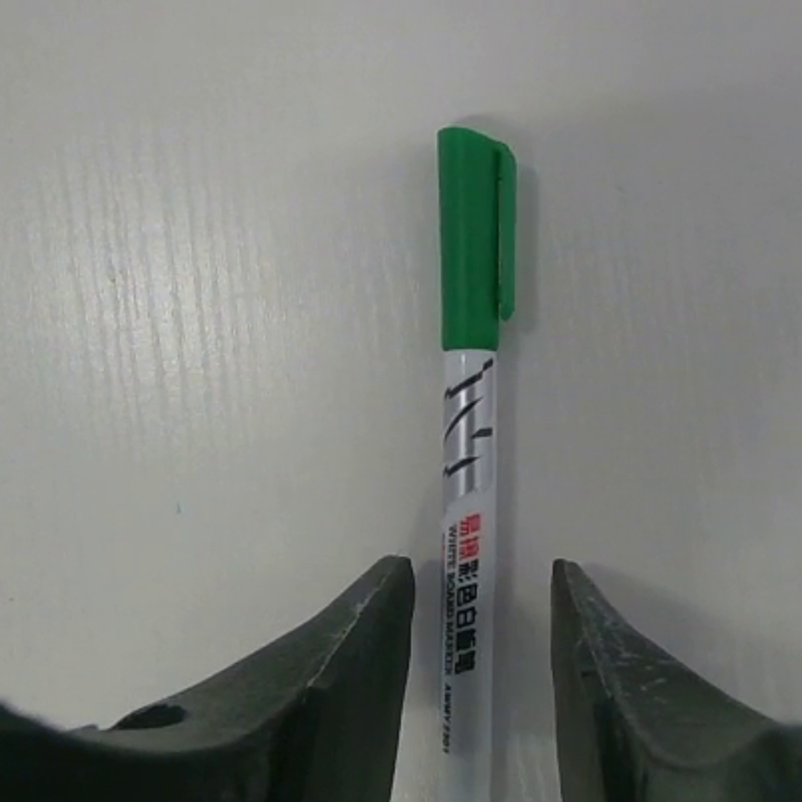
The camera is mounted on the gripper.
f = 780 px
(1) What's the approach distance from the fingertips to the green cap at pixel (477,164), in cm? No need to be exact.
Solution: It's 6 cm.
